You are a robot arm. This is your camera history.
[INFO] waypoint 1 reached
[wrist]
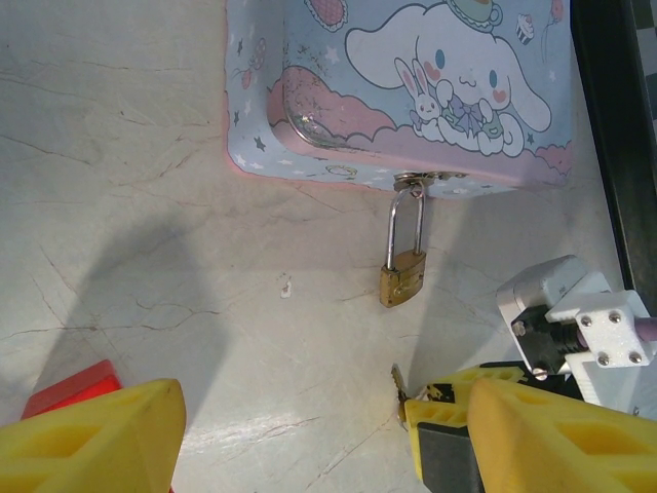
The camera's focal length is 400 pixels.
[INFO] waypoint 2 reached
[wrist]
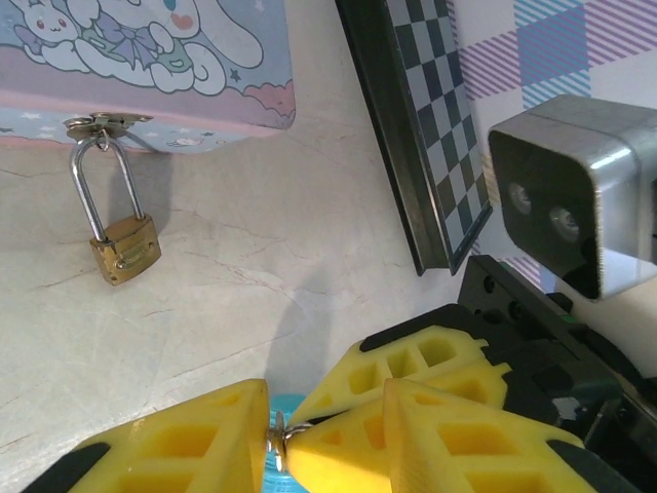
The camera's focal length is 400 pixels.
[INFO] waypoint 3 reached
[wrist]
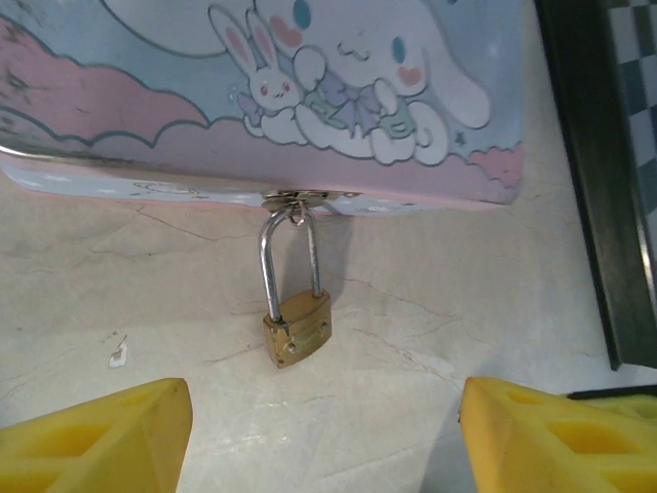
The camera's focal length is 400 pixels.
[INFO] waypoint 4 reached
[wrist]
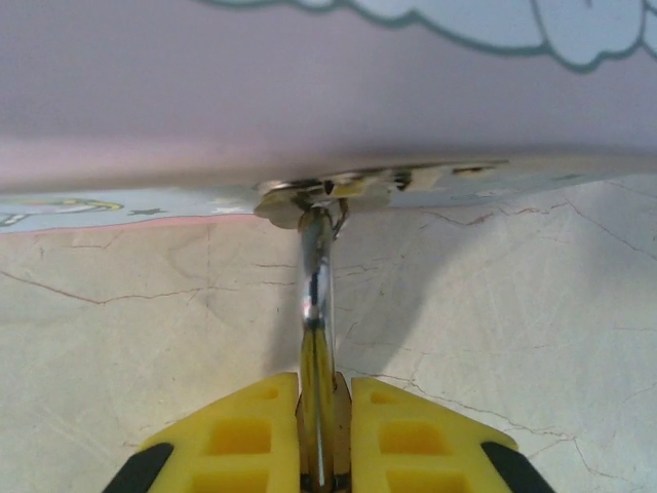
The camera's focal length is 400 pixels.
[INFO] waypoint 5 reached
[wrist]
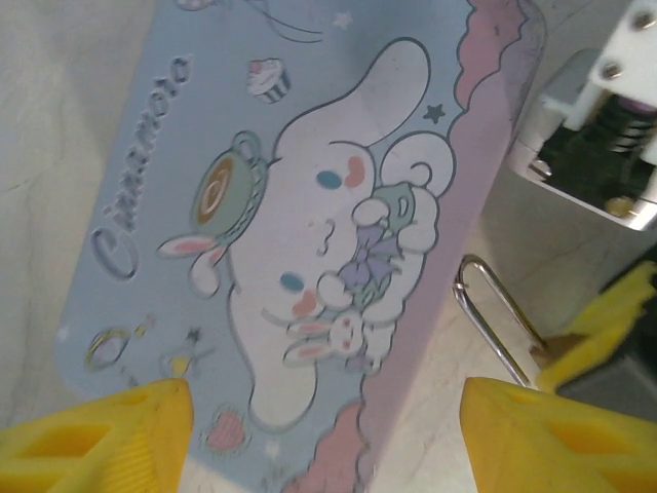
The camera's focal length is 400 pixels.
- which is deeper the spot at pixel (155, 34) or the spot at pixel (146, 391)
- the spot at pixel (155, 34)
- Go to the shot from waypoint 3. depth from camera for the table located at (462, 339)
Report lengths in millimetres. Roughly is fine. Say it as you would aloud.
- two hundred fifty-one millimetres
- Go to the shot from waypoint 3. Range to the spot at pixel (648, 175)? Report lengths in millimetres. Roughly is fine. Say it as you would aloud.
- three hundred twenty-one millimetres
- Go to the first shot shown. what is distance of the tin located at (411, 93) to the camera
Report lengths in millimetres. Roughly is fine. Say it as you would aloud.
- one hundred fifty-eight millimetres
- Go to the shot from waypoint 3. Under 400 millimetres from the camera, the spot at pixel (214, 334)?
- yep
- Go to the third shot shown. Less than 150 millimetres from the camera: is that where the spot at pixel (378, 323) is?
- nope
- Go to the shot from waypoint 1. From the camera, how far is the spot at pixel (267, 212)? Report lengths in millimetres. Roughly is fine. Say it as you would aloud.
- two hundred five millimetres
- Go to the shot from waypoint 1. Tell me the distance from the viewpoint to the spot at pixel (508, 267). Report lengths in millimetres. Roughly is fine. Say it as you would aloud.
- three hundred seven millimetres
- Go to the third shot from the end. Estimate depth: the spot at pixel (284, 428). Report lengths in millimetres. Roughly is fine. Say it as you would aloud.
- one hundred eighty-one millimetres
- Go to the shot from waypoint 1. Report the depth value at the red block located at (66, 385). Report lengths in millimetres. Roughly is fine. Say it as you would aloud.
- one hundred forty-eight millimetres
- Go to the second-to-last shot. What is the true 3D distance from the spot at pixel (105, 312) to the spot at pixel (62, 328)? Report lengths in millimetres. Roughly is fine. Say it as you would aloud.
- eight millimetres
